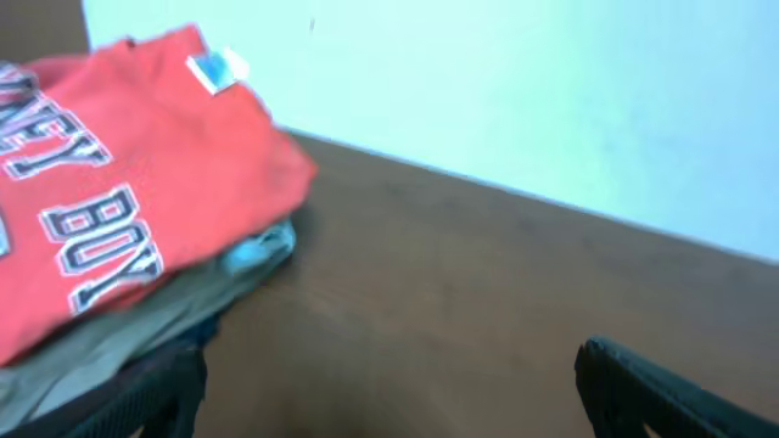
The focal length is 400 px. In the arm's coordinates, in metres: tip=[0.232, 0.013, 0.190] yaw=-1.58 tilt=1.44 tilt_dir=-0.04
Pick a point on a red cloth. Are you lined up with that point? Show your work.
Red cloth: at (152, 170)
Spot straight below the gripper: below the picture
Offset right in the picture ≈ -0.143 m
Offset up in the picture ≈ 0.167 m
Picture right, in the arm's axes = (cos(yaw), sin(yaw)) = (cos(-1.58), sin(-1.58)) = (-0.009, -1.000)
Picture up, in the arm's axes = (-sin(yaw), cos(yaw)) = (1.000, -0.009)
Move = offset right * picture right + offset up * picture up = -0.143 * (-0.009, -1.000) + 0.167 * (1.000, -0.009) = (0.168, 0.141) m
Target = tip + move = (0.232, 0.013) + (0.168, 0.141) = (0.400, 0.154) m
Length of the move = sqrt(0.168^2 + 0.141^2) = 0.219 m
Lined up (within 0.02 m)? 0.219 >= 0.02, so no
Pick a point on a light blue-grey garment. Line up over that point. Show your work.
Light blue-grey garment: at (68, 369)
Spot straight below the gripper: below the picture
Offset right in the picture ≈ -0.154 m
Offset up in the picture ≈ 0.079 m
Picture right, in the arm's axes = (cos(yaw), sin(yaw)) = (cos(-1.58), sin(-1.58)) = (-0.009, -1.000)
Picture up, in the arm's axes = (-sin(yaw), cos(yaw)) = (1.000, -0.009)
Move = offset right * picture right + offset up * picture up = -0.154 * (-0.009, -1.000) + 0.079 * (1.000, -0.009) = (0.080, 0.153) m
Target = tip + move = (0.232, 0.013) + (0.080, 0.153) = (0.312, 0.166) m
Length of the move = sqrt(0.080^2 + 0.153^2) = 0.173 m
Already lined up (within 0.02 m)? 0.173 >= 0.02, so no
